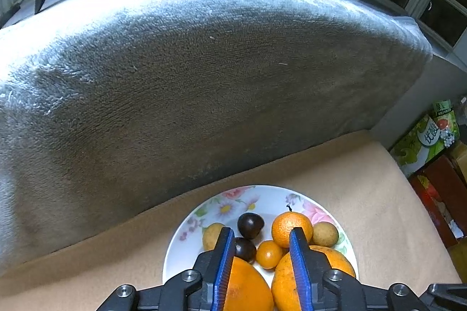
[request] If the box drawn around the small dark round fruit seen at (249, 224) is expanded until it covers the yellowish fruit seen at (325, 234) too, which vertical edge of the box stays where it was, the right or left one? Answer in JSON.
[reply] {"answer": "left"}
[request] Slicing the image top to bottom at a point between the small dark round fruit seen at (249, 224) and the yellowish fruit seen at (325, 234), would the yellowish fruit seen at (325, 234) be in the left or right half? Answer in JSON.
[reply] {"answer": "right"}
